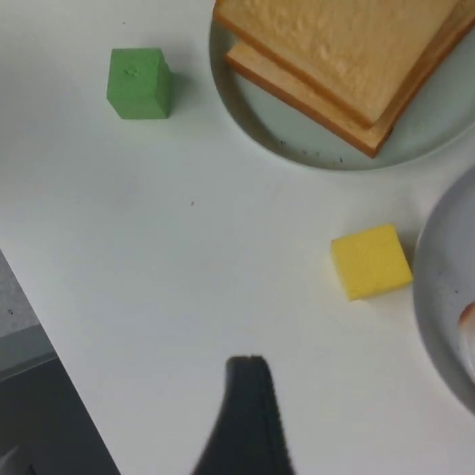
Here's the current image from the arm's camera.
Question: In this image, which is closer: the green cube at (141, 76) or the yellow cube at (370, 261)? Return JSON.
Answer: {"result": "yellow cube"}

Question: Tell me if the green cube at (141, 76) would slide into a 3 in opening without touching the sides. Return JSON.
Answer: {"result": true}

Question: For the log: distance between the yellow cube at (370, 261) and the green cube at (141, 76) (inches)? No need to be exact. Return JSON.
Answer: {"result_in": 7}

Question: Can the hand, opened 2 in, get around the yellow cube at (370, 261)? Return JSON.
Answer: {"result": true}

